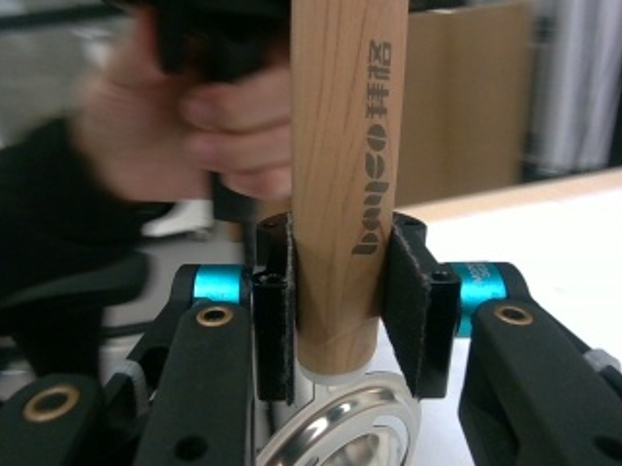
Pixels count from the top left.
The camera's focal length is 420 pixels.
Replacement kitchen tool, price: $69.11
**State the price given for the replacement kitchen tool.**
$69.11

**Could you check which is nearer to the camera, the light wooden handle seen at x=348, y=146 or the spot at pixel x=580, y=187?**
The light wooden handle seen at x=348, y=146

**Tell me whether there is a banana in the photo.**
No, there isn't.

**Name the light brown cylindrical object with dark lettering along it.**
It is a wooden handle.

**Of the spot at pixel x=416, y=127 and the spot at pixel x=308, y=92, which is a longer way from the camera?**
The spot at pixel x=416, y=127

**What's the extra depth of the spot at pixel x=442, y=39 beyond the spot at pixel x=310, y=360?**
165.9cm

**Work out how far the spot at pixel x=510, y=138 is from the light wooden handle seen at x=348, y=146.**
220.9cm

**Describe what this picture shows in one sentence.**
A black gripper with two jaws holds a wooden handle above a shiny metal object, with a blurry hand and a brown panel or box in the background.

